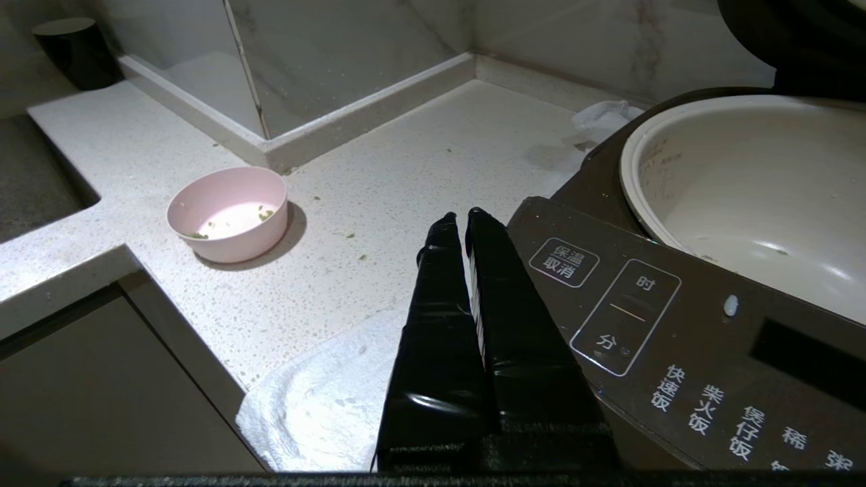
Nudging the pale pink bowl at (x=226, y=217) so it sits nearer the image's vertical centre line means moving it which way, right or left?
Right
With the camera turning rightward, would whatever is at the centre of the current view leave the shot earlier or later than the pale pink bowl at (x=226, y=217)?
Later
